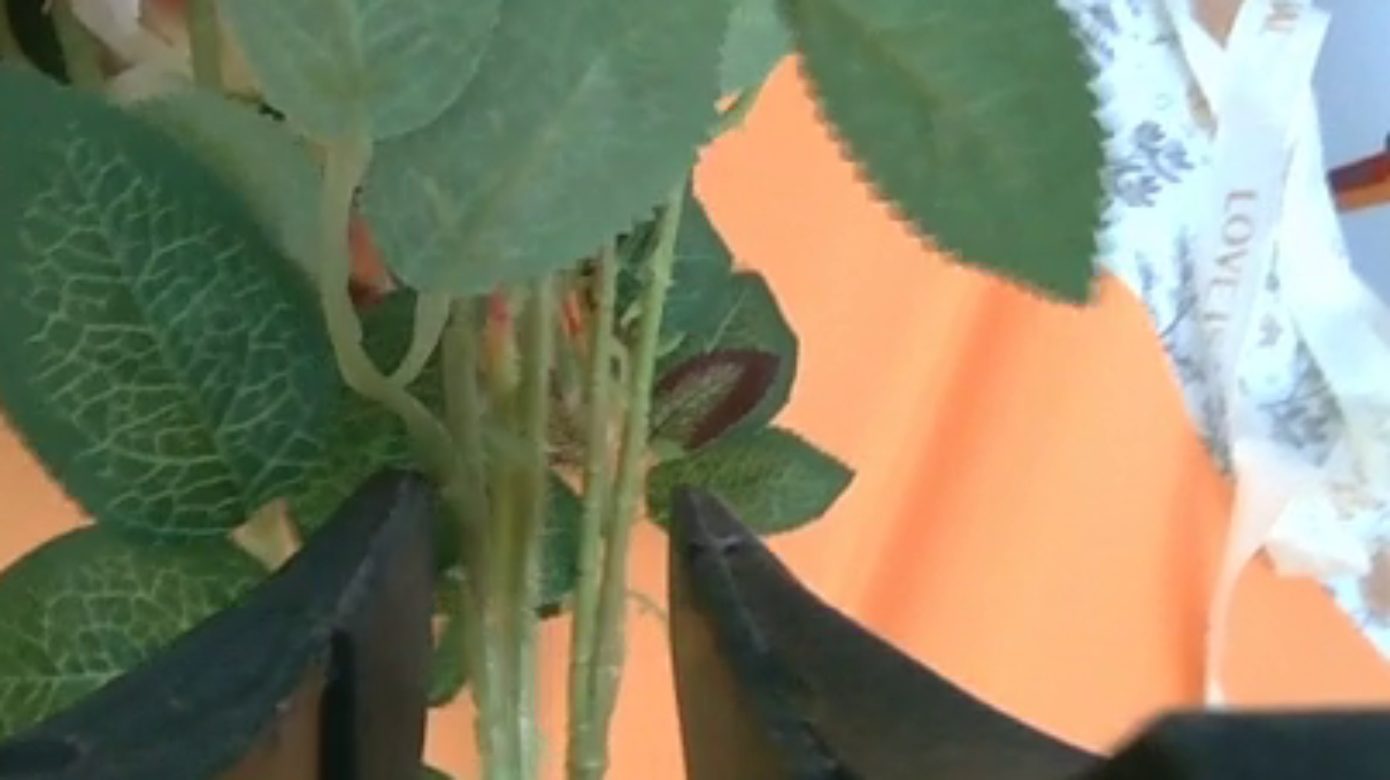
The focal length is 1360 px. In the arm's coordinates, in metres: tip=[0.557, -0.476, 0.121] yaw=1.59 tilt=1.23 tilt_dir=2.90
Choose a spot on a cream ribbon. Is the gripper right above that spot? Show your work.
Cream ribbon: at (1319, 512)
Going straight down, the gripper lands at: (546, 504)
Offset right in the image ~ 0.336 m
Offset up in the image ~ 0.036 m
Image right, in the arm's axes = (cos(yaw), sin(yaw)) = (cos(1.59), sin(1.59)) = (-0.019, 1.000)
Image up, in the arm's axes = (-sin(yaw), cos(yaw)) = (-1.000, -0.019)
Move = offset right * image right + offset up * image up = 0.336 * (-0.019, 1.000) + 0.036 * (-1.000, -0.019) = (-0.042, 0.335) m
Target = tip + move = (0.557, -0.476) + (-0.042, 0.335) = (0.515, -0.141) m
Length of the move = sqrt((-0.042)**2 + 0.335**2) = 0.338 m
Lined up (within 0.02 m)? 0.338 >= 0.02, so no
